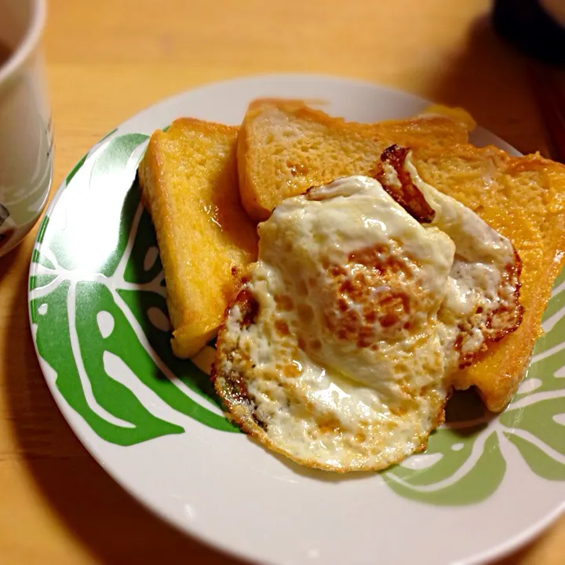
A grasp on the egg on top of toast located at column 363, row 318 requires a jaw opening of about 9 centimeters.
